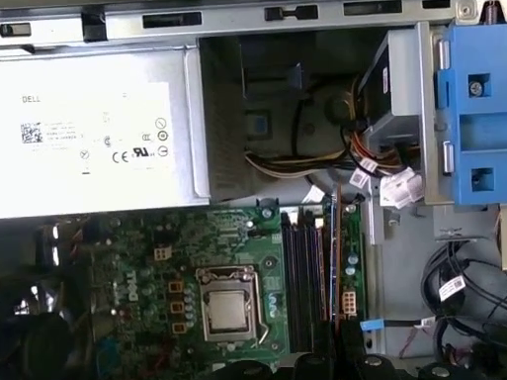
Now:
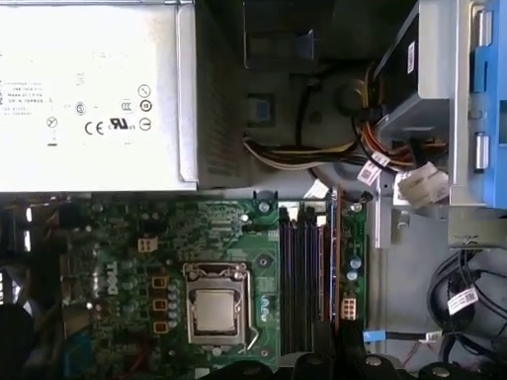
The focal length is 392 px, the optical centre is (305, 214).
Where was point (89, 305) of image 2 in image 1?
[113, 311]
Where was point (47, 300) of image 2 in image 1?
[79, 308]
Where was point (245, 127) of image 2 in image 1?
[245, 141]
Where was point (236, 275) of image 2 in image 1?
[245, 276]
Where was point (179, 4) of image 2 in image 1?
[186, 49]
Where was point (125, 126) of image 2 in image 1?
[146, 153]
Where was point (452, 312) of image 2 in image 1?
[443, 298]
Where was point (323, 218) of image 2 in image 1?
[321, 220]
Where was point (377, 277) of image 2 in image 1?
[373, 270]
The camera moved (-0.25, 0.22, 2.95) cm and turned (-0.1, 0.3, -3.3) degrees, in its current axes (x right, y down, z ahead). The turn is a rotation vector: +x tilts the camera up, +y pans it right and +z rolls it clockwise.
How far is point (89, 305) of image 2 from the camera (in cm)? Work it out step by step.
Same point in image 1: (113, 311)
Lens distortion: small
Corrected for the turn = (113, 311) rotated by (0.1, -0.3, 3.3) degrees = (105, 299)
Disparity in x = 105 − 89 = 16 px
Pixels from centre = 105 − 305 = -200 px
Depth = (focal length × move right − pixels from centre × move ahead) / disparity = (392 × (-0.25) − (-200) × 2.95) / 16 = (-98 − (-590)) / 16 = 492 / 16 = 30.8 cm
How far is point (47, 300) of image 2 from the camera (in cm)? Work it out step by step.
Same point in image 1: (79, 308)
Lens distortion: small
Corrected for the turn = (79, 308) rotated by (0.1, -0.3, 3.3) degrees = (71, 294)
Disparity in x = 71 − 47 = 24 px
Pixels from centre = 71 − 305 = -234 px
Depth = (focal length × move right − pixels from centre × move ahead) / disparity = (392 × (-0.25) − (-234) × 2.95) / 24 = (-98 − (-690.3)) / 24 = 592.3 / 24 = 24.7 cm
